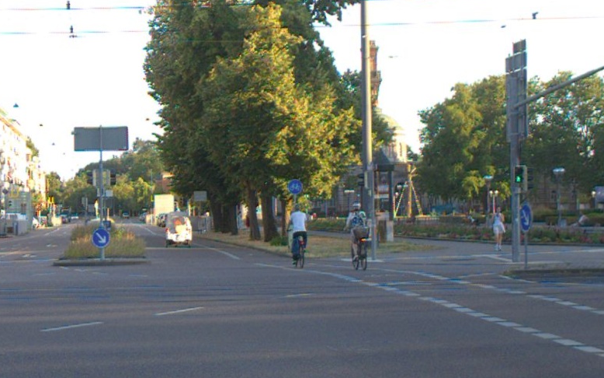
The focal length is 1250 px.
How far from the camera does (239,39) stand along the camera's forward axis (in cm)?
6822

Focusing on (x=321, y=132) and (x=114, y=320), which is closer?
(x=114, y=320)

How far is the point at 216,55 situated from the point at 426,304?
49850mm

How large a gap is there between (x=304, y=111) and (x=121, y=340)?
4220 centimetres

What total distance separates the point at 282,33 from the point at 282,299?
127 ft

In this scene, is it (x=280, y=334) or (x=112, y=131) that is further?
(x=112, y=131)

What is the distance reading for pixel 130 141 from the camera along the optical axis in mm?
45921

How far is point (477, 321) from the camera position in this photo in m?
18.4

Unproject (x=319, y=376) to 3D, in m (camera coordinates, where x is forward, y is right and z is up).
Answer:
(12.72, 0.17, -1.79)

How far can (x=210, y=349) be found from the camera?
14973mm

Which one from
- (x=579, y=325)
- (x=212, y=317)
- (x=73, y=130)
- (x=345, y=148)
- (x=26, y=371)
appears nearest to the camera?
(x=26, y=371)

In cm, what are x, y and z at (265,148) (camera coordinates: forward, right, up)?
(5809, -169, 179)

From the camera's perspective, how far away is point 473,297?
22.1 metres

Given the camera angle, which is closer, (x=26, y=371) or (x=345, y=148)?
(x=26, y=371)

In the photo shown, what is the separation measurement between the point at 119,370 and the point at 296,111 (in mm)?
44602

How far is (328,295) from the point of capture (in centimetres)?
2292

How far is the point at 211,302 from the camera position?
2166 centimetres

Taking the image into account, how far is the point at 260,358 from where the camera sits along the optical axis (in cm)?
1423

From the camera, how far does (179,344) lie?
1548cm

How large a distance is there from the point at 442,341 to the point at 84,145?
103 feet

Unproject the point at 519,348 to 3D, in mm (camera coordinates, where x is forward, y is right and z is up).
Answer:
(15308, 2556, -1807)

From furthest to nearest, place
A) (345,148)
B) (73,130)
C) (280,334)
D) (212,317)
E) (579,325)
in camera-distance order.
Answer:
(345,148), (73,130), (212,317), (579,325), (280,334)

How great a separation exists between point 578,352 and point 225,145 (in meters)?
50.7
